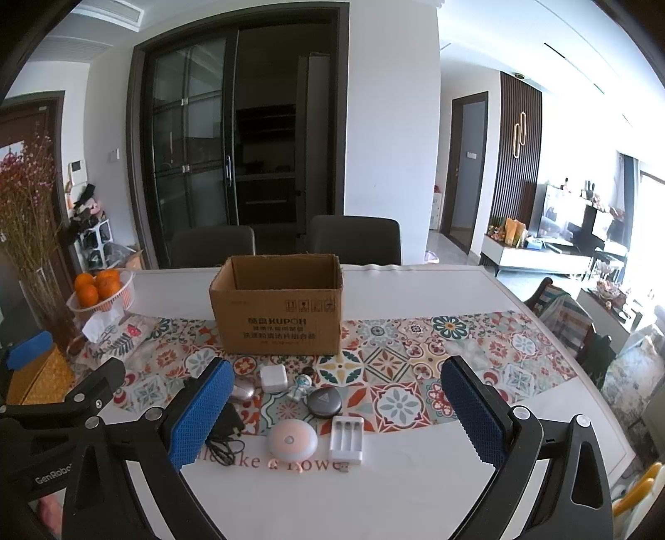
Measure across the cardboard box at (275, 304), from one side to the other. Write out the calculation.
Physical size ≈ 20.4 cm
Edge pixels: (275, 255), (275, 354)
Size in pixels = 354 − 255 = 99 px
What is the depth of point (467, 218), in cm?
326.0
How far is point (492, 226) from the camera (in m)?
2.43
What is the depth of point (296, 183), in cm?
168.4
